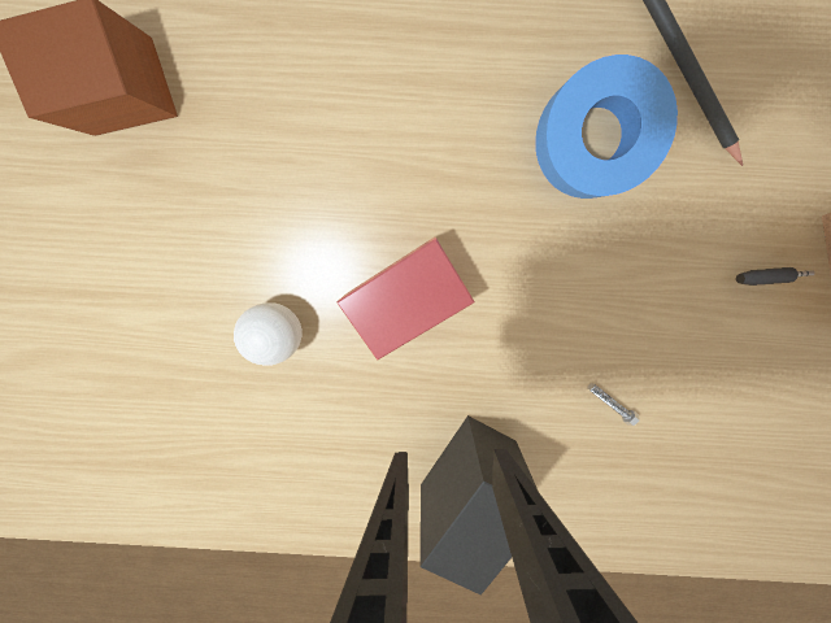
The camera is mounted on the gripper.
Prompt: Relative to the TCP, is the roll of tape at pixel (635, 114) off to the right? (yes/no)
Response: Yes.

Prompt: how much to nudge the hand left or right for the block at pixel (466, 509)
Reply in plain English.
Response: 0.7 inches to the right, roughly.

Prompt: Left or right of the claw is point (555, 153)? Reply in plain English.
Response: Right, as far as I can tell.

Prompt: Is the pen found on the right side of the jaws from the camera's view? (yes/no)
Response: Yes.

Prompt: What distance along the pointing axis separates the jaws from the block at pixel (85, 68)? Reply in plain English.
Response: 3.6 inches in the pointing direction.

